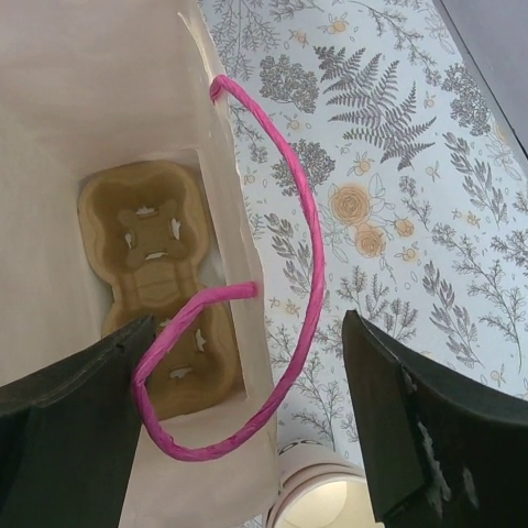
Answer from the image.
Question: To keep a napkin apart from the bag seen at [83, 87], which side of the photo, right or left, should it be placed on?
Answer: right

Question: After mirroring the image left-to-right, is the bag seen at [83, 87] on the right or left side?
Answer: right

